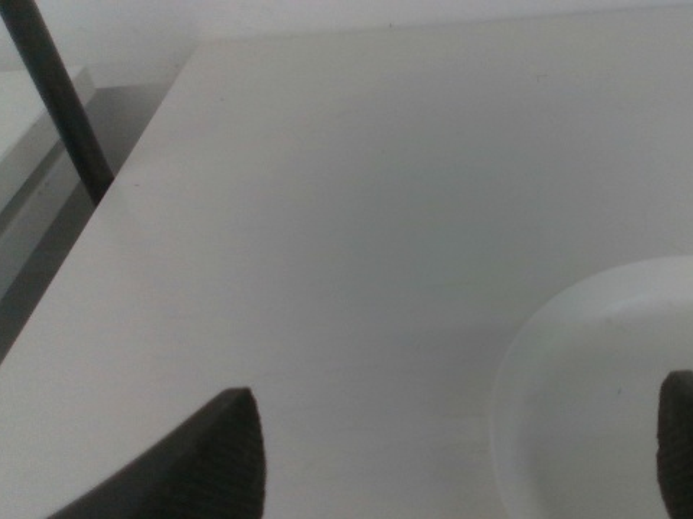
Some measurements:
Where should a robot be, right or left of the dark pole at x=55, y=101, to pull it away from the side edge of the picture it's nearest? Answer: Right.
Where should a robot be, left or right of the dark pole at x=55, y=101, to pull it away from the side edge of the picture it's nearest? Answer: Right.
